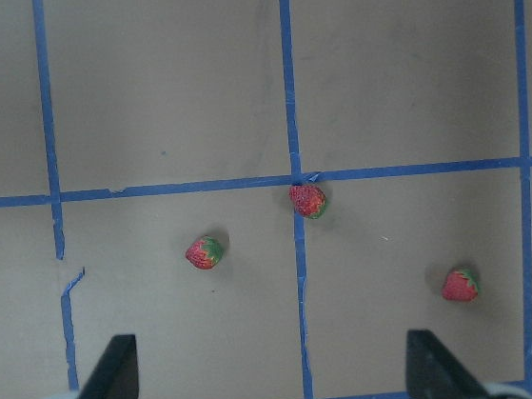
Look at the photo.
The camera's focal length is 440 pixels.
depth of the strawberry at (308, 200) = 419 mm
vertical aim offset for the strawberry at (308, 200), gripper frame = Up 14 mm
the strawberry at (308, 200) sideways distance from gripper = Right 55 mm
